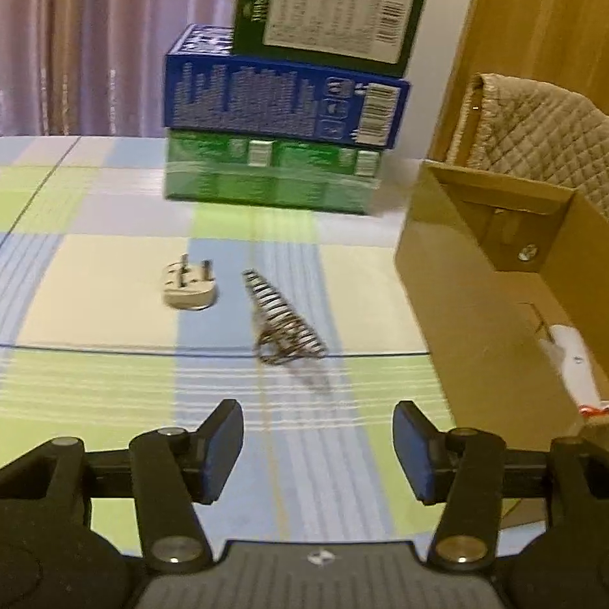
Prompt: If the image were mirrored left-to-right, which side would the metal coil spring be on relative to the white plug adapter, right or left?
Response: left

Prompt: If a cursor moved straight across the picture from left to right, would it pass the metal coil spring before the white plug adapter?
Response: no

